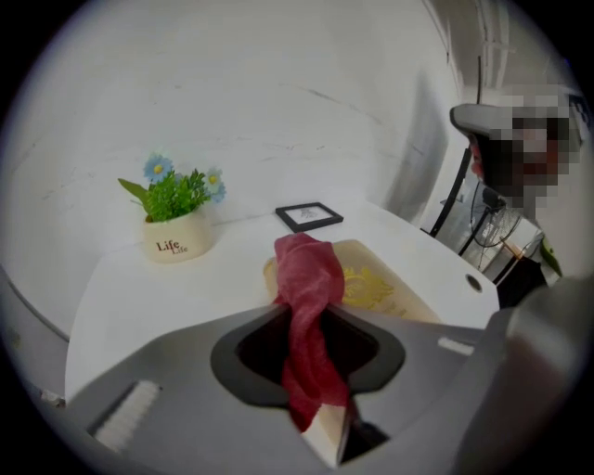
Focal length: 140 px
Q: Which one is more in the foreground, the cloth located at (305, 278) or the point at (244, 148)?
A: cloth located at (305, 278)
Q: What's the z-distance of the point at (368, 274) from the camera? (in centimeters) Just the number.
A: 16.8
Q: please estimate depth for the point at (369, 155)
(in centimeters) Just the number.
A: 44.4
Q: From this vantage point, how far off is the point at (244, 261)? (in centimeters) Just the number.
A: 22.5
